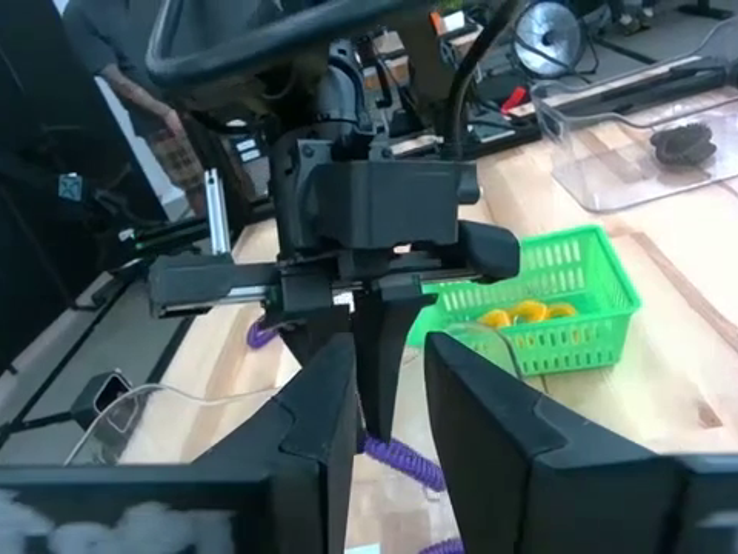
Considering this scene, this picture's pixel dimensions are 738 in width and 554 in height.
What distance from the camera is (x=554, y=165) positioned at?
2.015 ft

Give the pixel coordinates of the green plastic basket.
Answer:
(585, 308)

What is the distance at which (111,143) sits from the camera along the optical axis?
3.182 m

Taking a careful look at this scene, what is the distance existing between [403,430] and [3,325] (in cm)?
303.3

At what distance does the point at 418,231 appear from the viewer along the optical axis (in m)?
0.191

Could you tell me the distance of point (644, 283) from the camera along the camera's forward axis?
41.1cm

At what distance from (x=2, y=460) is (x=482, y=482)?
2.583m

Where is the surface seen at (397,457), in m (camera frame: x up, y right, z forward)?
(-0.087, 0.014, 0.243)

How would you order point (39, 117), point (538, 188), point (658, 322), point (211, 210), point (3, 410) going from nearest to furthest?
point (658, 322)
point (538, 188)
point (211, 210)
point (3, 410)
point (39, 117)

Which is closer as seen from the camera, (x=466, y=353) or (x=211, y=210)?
(x=466, y=353)

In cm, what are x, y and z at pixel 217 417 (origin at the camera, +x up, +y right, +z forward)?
(-12.4, -13.4, 43.7)

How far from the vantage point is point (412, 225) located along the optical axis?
0.190 metres

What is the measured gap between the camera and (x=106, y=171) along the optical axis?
3120mm

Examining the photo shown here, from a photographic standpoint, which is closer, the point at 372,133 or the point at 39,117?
the point at 372,133

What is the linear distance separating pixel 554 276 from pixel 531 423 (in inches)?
14.89

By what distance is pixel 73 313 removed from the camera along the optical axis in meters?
3.112

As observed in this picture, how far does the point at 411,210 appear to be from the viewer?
18.9 centimetres

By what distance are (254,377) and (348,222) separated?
32.1 centimetres
